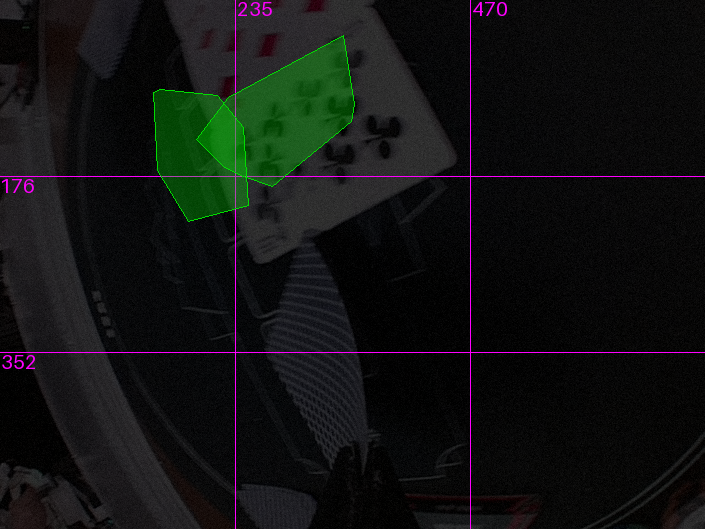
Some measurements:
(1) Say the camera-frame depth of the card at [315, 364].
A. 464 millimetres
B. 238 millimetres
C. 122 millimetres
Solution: C. 122 millimetres
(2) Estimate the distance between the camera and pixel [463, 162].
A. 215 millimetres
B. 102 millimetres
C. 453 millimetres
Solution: B. 102 millimetres
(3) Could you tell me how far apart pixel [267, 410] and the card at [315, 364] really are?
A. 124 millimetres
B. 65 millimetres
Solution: B. 65 millimetres
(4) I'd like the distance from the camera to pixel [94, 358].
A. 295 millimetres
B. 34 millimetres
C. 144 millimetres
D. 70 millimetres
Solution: A. 295 millimetres
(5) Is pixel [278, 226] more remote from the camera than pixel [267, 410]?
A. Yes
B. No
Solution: B. No
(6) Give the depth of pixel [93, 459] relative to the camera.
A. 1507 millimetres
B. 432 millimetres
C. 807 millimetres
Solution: B. 432 millimetres
